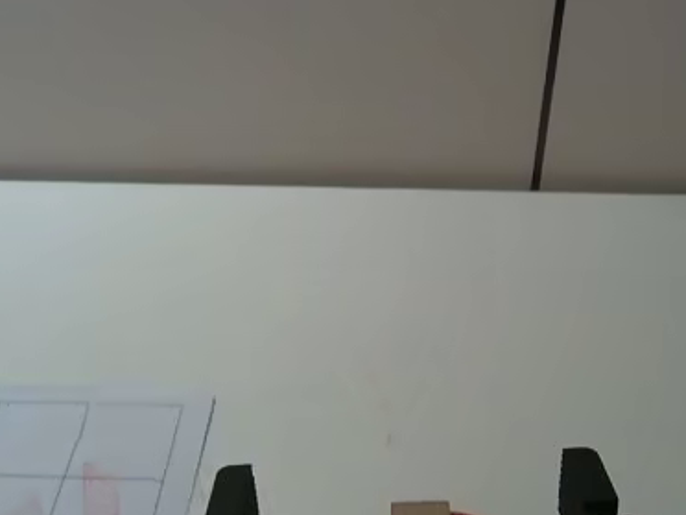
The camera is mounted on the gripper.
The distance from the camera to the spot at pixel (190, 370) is 13.3 inches.
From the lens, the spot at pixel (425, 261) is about 14.6 inches away.
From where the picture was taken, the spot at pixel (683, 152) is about 15.1 inches away.
